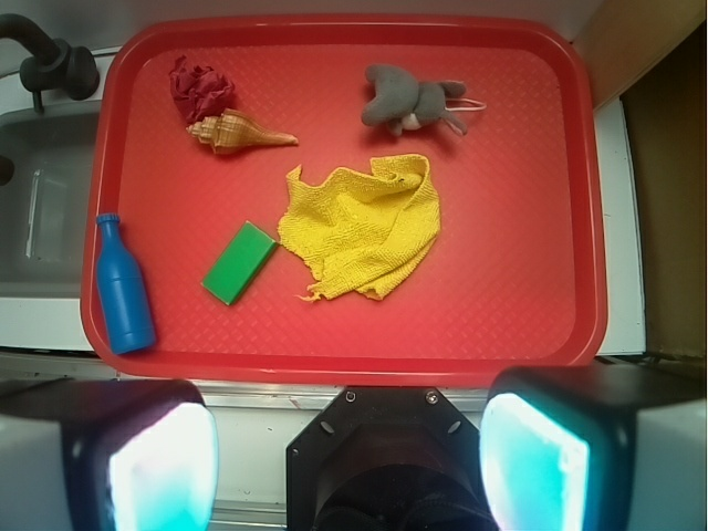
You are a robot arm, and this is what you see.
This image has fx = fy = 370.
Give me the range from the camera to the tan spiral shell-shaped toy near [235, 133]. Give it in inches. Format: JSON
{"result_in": 11.3}

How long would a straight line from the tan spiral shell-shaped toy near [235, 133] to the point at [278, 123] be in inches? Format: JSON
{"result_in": 1.6}

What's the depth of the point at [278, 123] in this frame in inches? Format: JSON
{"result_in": 12.1}

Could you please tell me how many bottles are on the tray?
One bottle

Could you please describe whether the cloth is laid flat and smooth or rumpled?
The cloth is rumpled, with some folds in it.

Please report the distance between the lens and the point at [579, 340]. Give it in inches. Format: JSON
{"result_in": 10.8}

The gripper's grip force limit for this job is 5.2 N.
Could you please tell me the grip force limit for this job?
The grip force limit for this job is 5.2 N.

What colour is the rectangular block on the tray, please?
Green

